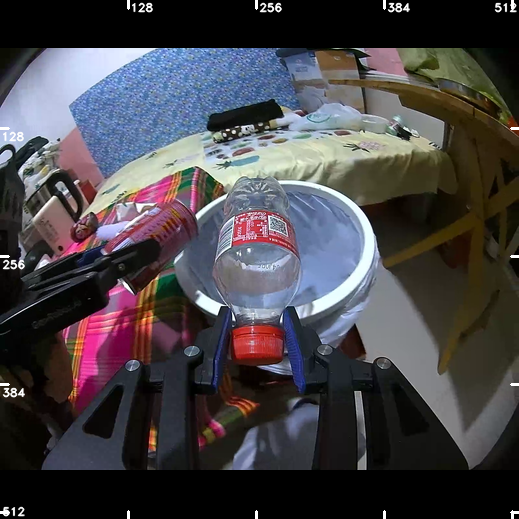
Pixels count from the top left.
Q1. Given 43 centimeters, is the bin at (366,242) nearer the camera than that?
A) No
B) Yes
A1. B

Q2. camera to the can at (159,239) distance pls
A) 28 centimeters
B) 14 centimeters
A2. B

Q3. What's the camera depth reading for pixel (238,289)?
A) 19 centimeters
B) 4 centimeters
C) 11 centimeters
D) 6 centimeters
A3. C

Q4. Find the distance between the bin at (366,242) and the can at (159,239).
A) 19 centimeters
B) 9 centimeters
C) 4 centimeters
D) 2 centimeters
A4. A

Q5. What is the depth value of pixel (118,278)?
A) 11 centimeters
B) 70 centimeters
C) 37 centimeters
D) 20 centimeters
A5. A

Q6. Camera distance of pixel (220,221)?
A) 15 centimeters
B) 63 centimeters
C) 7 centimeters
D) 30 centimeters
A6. D

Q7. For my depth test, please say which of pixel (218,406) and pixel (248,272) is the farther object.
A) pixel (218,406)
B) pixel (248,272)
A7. A

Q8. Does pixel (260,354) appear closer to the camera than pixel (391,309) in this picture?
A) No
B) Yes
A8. B

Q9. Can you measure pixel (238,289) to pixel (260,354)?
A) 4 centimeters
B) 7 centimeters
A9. A

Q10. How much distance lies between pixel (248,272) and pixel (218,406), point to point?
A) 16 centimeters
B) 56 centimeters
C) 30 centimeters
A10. A

